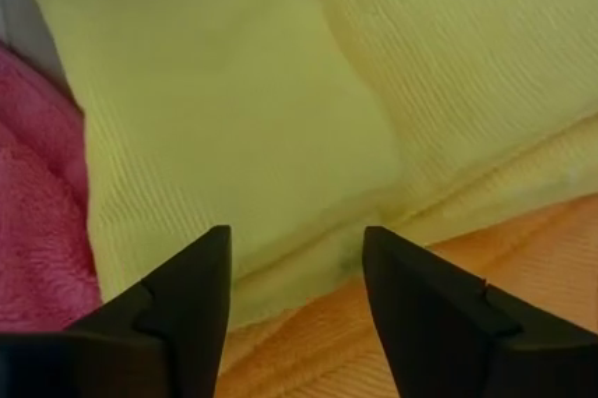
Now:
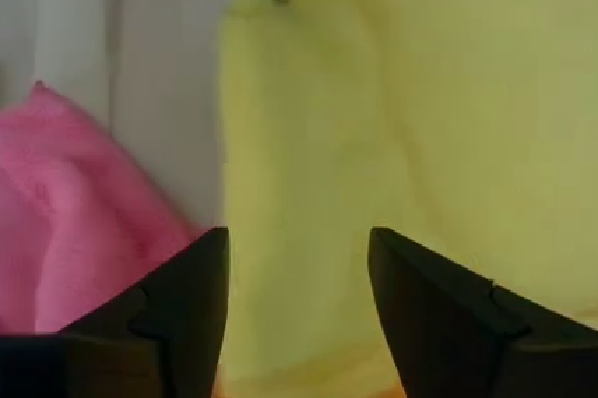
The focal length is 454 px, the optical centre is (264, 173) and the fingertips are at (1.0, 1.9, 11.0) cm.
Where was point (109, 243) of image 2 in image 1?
[4, 167]
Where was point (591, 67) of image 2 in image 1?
out of view
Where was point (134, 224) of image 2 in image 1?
[39, 142]
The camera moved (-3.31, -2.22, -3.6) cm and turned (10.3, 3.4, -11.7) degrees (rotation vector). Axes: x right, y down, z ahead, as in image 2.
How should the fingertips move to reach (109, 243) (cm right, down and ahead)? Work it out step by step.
Same point in image 1: (4, 167)
Lens distortion: small
Without the rotation = (4, 167) rotated by (-10.3, -3.4, 11.7) degrees = (-35, 192)
Shift in x = -35 - 109 = -144 px
Pixels from centre = -35 - 264 = -299 px
Depth = (focal length * move right - pixels from centre * move ahead) / shift = (454 * (-3.31) - (-299) * (-3.6)) / (-144) = (-1502.74 - 1076.4) / (-144) = -2579.14 / (-144) = 17.9 cm
Right of the camera = (x - centre x) * depth / focal length = (109 - 264) * 17.9 / 454 = -6.1 cm
Down from the camera = (y - centre y) * depth / focal length = (243 - 173) * 17.9 / 454 = 2.8 cm
Offset = (right, down, depth) - fingertips = (-6.1, 2.8, 17.9) - (1.0, 1.9, 11.0) = (-7.1, 0.9, 6.9) cm
If I closed now, would that point be between the fingertips? no
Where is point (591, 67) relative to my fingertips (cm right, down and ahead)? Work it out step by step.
Same point in image 1: out of view, so can't triangulate
Estimated depth: about 20.2 cm
Right of the camera: about 14.7 cm
Down from the camera: about -4.8 cm
Offset = (right, down, depth) - fingertips = (14.7, -4.8, 20.2) - (1.0, 1.9, 11.0) = (13.7, -6.7, 9.2) cm
If I closed now, would that point be between the fingertips? no
